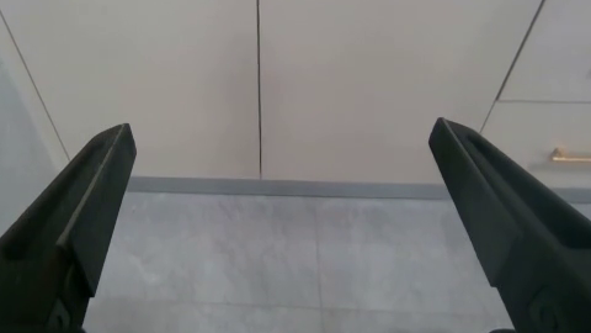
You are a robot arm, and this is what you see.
**Question:** How far is the grey tiled floor at (269, 271) from where the picture was taken (cm)?
**Answer:** 81.6 centimetres

**Question:** How far is the pale double cabinet doors at (256, 62) from where the picture was taken (cm)?
**Answer:** 61.8 centimetres

**Question:** How far is the spot at (323, 12) from where the picture was taken (cm)?
**Answer:** 56.2 centimetres

